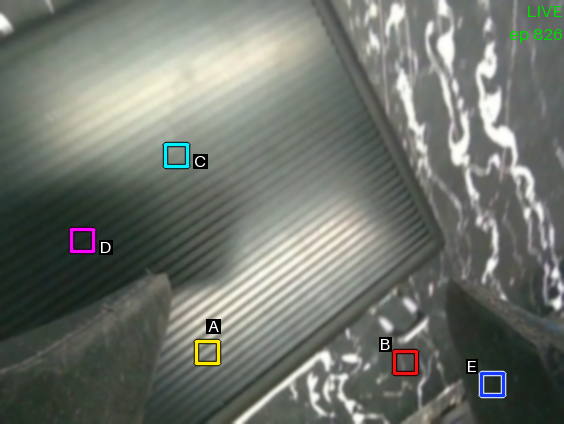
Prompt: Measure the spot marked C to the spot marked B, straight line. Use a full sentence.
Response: The real-world distance between the spot marked C and the spot marked B is approximately 0.245 meters.

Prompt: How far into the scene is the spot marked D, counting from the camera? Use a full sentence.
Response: The spot marked D has a depth from the camera of 0.210 meters.

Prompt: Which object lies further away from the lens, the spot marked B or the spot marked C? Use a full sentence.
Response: Between the spot marked C and the spot marked B, the one that lies farther from the camera is the spot marked B.

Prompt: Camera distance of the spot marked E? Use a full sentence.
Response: The depth of the spot marked E is 0.107 meters.

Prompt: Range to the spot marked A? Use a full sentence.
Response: The camera is separated from the spot marked A by 0.234 meters.

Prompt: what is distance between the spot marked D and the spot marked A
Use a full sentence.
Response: Measured in 3D, the distance from the spot marked D to the spot marked A is 0.079 meters.

